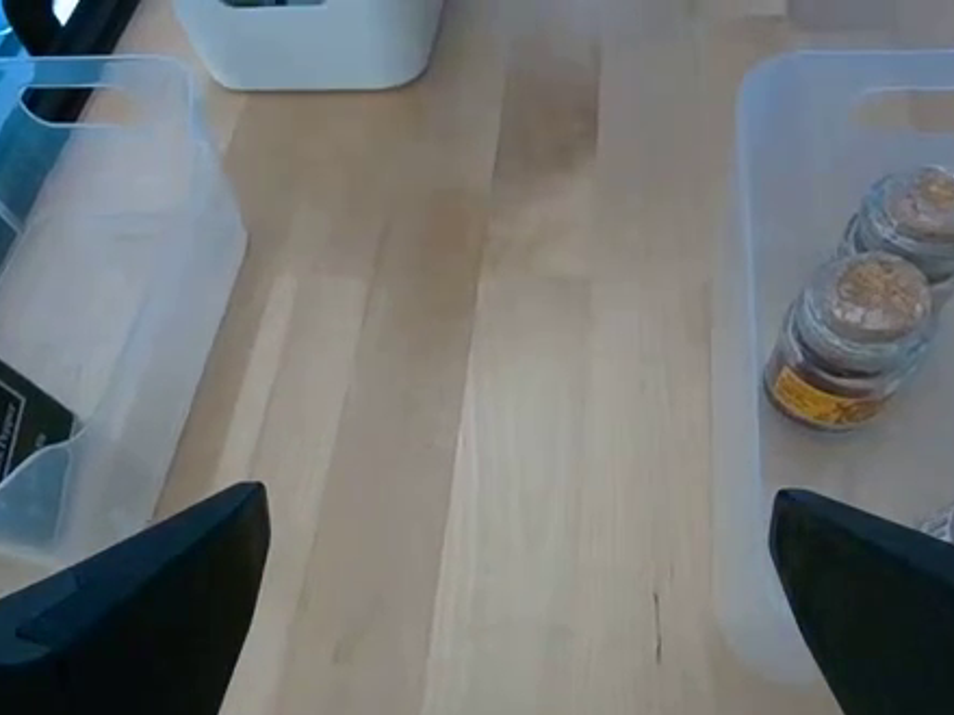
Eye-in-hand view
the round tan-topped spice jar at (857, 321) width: 41 mm
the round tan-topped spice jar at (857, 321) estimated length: 62 mm
